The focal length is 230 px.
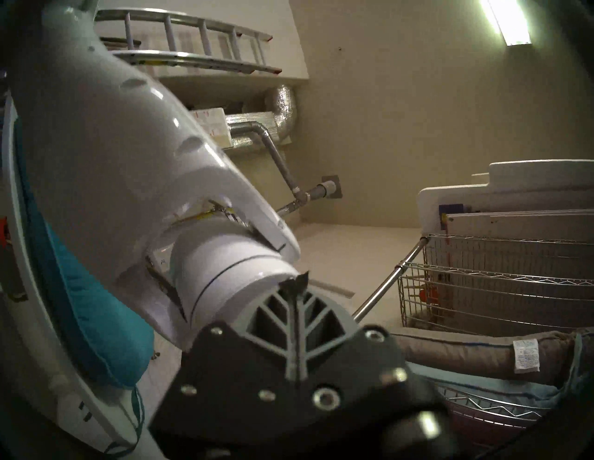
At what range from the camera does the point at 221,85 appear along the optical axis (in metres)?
1.944

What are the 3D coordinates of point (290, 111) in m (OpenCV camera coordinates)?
(-0.035, -1.311, 2.543)

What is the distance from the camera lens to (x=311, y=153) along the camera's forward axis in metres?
2.800

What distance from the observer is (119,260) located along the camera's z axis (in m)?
0.114

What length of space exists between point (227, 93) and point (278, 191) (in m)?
1.345

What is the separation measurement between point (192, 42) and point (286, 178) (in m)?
1.443

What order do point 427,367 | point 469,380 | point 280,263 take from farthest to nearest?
point 427,367 > point 469,380 > point 280,263

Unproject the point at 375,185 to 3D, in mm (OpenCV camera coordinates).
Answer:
(857, -413, 2325)

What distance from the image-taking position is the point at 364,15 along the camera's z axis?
1731 mm

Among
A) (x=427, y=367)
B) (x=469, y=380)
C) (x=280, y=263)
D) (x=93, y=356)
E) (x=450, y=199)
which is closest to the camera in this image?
(x=280, y=263)

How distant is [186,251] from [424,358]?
531mm

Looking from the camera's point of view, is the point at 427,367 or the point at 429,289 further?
the point at 429,289

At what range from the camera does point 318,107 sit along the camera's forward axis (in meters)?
2.482

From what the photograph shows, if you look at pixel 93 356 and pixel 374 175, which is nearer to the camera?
pixel 93 356

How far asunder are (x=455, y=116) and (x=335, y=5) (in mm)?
1608

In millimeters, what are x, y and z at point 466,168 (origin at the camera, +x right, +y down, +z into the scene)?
(1392, -450, 1650)

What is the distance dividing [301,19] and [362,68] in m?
1.008

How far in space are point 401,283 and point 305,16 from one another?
2.858 metres

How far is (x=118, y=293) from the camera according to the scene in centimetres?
12.2

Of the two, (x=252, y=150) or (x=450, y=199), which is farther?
(x=252, y=150)

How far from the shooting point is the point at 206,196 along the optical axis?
12.5cm

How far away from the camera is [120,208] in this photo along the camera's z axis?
0.351ft

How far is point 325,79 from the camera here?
7.516 ft
